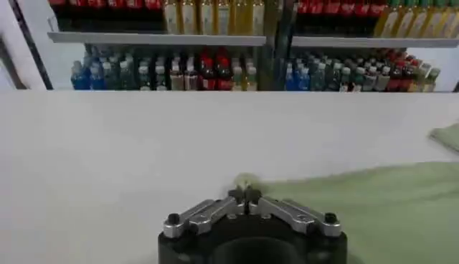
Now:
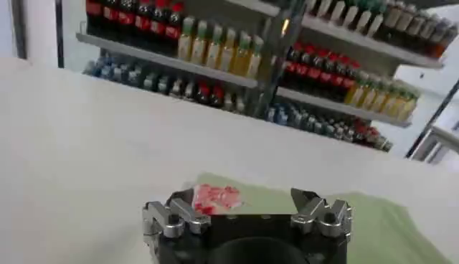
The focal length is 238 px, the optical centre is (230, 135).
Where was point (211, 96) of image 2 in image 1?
[217, 66]
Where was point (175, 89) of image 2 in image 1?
[174, 69]
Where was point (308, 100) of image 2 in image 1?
[329, 43]
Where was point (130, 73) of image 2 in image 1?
[122, 64]
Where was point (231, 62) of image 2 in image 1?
[230, 20]
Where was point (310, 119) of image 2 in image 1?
[336, 65]
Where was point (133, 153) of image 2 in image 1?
[122, 213]
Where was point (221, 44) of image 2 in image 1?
[215, 2]
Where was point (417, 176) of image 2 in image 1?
out of view
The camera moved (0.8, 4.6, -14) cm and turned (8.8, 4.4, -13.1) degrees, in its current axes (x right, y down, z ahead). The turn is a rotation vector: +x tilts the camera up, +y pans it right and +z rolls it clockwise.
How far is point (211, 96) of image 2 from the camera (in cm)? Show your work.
In image 1: (217, 66)
Lens distortion: small
Without the rotation = (217, 66) rotated by (-8.8, -4.4, 13.1) degrees = (211, 101)
Disparity in y = 101 - 96 = 5 px, too small to triangulate
Depth by eye ≈ 128.2 cm
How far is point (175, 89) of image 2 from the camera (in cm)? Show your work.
In image 1: (174, 69)
Lens distortion: small
Without the rotation = (174, 69) rotated by (-8.8, -4.4, 13.1) degrees = (169, 93)
Disparity in x = 169 - 175 = -6 px, too small to triangulate
Depth by eye ≈ 123.8 cm
